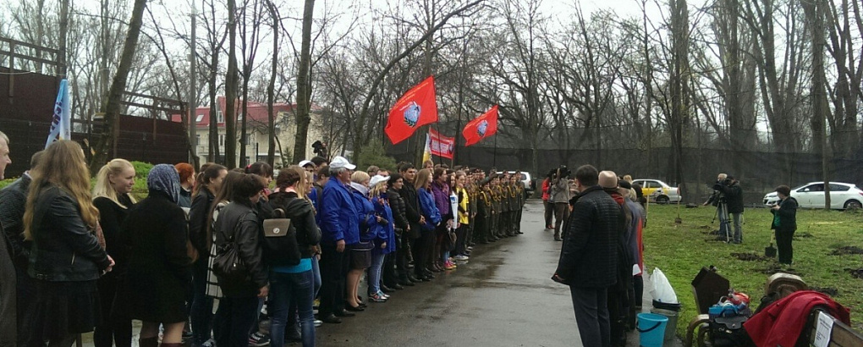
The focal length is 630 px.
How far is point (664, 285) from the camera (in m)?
6.500
